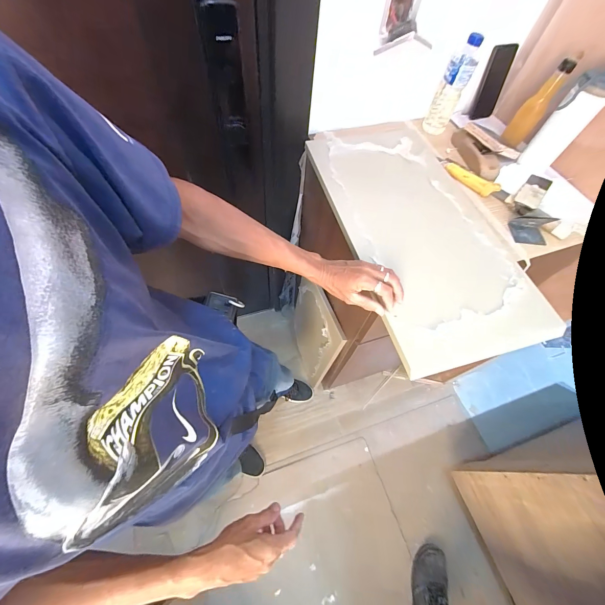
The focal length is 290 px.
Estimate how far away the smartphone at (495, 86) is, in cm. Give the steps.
Edge pixels: (507, 43), (477, 119)
Real size across the view: about 24.6 cm
Size in pixels = sqrt((507 - 477)^2 + (119 - 43)^2) = 82 px
Distance from the camera = focal length * real size / size in pixels = 290 * 24.6 / 82 = 87.0 cm
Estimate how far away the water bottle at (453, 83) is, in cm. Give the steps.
Edge pixels: (478, 32), (427, 133)
Real size across the view: about 30.2 cm
Size in pixels = sqrt((478 - 427)^2 + (133 - 32)^2) = 113 px
Distance from the camera = focal length * real size / size in pixels = 290 * 30.2 / 113 = 77.5 cm
